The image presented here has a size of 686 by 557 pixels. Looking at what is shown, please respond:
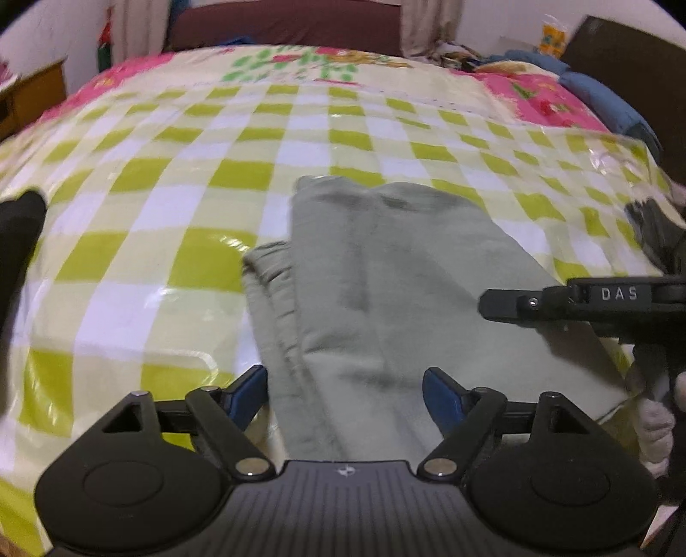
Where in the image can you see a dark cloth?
(19, 227)

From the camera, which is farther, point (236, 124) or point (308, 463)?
point (236, 124)

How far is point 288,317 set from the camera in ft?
0.53

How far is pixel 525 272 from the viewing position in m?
0.20

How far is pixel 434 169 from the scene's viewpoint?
338mm

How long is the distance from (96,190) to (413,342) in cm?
32.2

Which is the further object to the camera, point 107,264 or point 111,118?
point 111,118

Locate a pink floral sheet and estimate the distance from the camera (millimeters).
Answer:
(544, 98), 632 millimeters

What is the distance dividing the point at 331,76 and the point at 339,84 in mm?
67

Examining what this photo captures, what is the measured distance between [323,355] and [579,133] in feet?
2.64

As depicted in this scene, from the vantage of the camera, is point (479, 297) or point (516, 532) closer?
point (516, 532)

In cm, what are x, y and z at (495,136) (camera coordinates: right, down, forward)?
(28.6, -30.8, 50.6)

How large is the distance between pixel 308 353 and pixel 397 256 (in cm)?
8.6

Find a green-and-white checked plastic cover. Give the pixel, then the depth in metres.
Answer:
(180,180), 0.252 metres

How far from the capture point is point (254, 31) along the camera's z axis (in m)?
1.42

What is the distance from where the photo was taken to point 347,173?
0.978 ft

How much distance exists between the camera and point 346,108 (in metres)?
0.44

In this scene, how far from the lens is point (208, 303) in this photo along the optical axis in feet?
0.58

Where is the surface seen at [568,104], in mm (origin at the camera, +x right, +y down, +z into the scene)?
(621, -541, 603)

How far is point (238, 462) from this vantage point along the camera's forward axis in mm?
61
